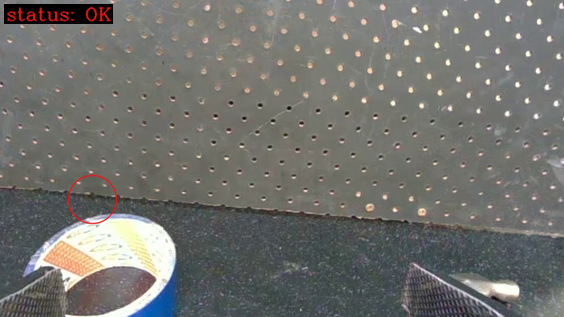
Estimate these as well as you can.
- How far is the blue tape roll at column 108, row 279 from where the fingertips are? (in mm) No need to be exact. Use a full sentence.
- The straight-line distance between the gripper tips and the blue tape roll at column 108, row 279 is 213 millimeters.
